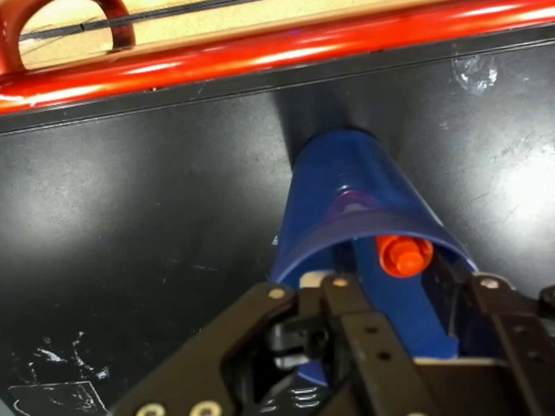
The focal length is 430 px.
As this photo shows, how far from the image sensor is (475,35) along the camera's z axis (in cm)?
21.4

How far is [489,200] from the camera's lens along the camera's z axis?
10.38 inches

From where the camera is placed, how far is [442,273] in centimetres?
14.6

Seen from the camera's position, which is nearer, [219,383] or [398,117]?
[219,383]

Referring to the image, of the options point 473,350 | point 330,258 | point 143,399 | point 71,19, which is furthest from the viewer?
point 71,19

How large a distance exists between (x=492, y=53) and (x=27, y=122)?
0.254m

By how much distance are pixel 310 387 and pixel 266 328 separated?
0.303m

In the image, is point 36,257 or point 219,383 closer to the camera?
point 219,383

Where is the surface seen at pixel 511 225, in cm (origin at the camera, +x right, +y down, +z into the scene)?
(15.3, 1.1, 27.3)

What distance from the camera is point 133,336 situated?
346 millimetres

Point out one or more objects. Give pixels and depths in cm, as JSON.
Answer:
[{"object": "cup", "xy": [342, 169], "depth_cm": 19.7}, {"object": "marker", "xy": [407, 257], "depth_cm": 15.1}]

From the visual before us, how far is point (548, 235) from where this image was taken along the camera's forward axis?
275 mm

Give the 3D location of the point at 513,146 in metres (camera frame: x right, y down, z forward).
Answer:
(0.138, -0.036, 0.244)

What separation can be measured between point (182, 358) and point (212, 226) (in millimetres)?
192

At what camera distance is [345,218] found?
0.153 meters

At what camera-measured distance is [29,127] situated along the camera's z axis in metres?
0.255

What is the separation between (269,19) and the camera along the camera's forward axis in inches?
16.29

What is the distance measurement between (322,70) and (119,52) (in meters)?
0.113
